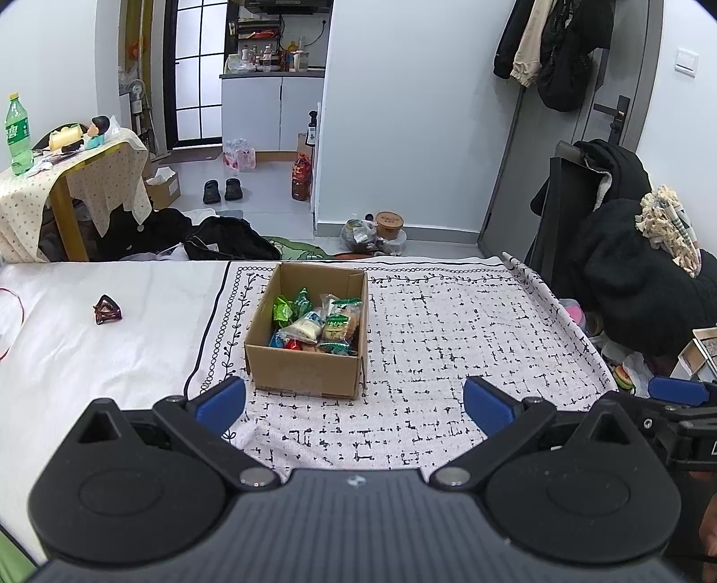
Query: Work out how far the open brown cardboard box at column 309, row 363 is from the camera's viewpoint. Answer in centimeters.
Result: Depth: 40.1 cm.
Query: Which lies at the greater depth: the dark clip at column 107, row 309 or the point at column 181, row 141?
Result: Looks like the point at column 181, row 141.
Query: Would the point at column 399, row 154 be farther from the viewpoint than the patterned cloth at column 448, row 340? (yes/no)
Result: Yes.
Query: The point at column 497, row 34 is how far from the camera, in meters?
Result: It's 1.027 m away.
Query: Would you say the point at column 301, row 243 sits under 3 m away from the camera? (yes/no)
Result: Yes.
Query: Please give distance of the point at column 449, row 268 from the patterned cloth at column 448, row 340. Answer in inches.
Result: Roughly 8.5 in in a straight line.
